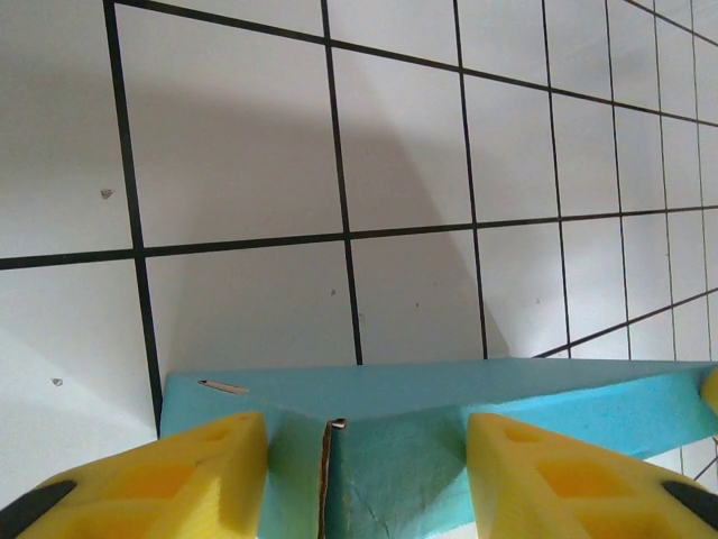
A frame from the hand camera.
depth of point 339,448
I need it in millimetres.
80 millimetres or so.
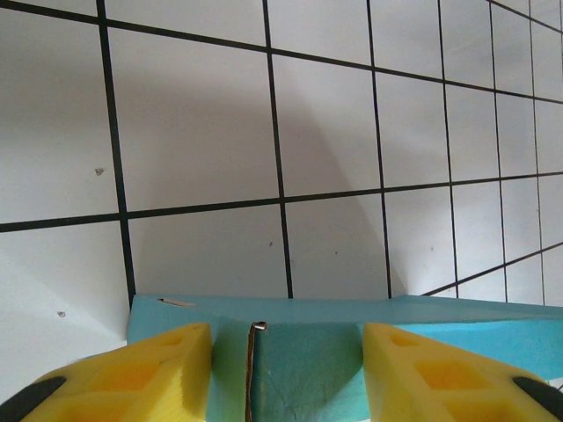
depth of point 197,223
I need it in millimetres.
204 millimetres or so.
